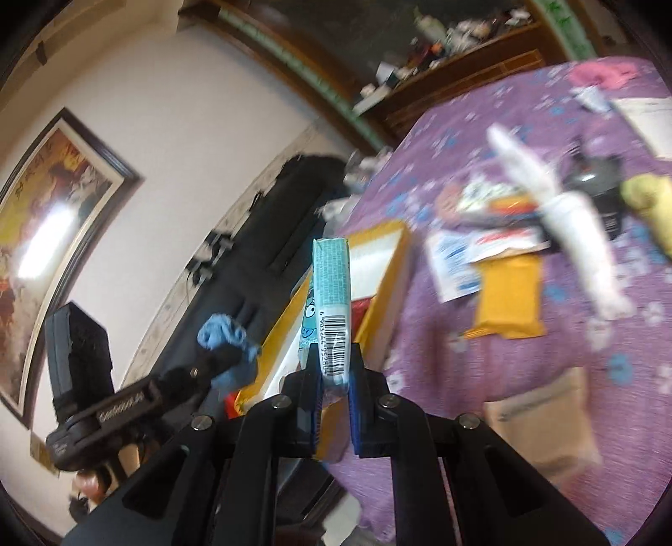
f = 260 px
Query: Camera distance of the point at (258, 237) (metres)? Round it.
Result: 1.30 metres
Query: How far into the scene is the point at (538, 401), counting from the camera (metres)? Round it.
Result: 0.12 metres
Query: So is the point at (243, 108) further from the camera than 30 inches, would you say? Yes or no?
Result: yes
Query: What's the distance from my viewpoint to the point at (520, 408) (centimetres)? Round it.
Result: 12 centimetres
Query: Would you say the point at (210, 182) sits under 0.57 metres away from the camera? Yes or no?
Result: no
